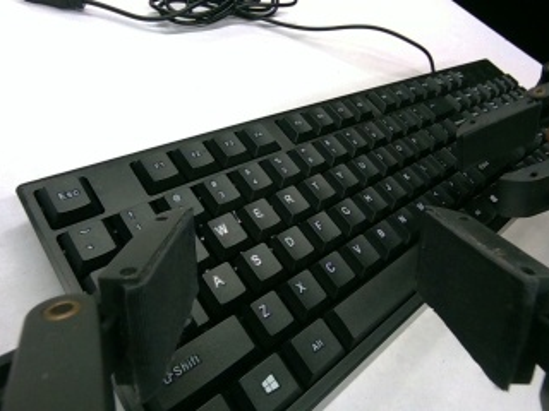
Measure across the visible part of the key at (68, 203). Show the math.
True size ≈ 1.8 cm
Endpoints: (57, 180), (77, 220)
Size in the image = √((77 − 57)² + (220 − 180)²) = 45 px
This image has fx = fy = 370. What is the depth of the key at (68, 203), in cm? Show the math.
Distance from the camera = focal length × true size ÷ size in the image = 370 × 1.8 ÷ 45 = 14.8 cm
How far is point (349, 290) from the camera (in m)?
0.163
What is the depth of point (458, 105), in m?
0.295
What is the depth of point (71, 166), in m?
0.172
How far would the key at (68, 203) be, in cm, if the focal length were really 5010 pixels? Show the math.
Distance from the camera = focal length × true size ÷ size in the image = 5010 × 1.8 ÷ 45 = 200.4 cm
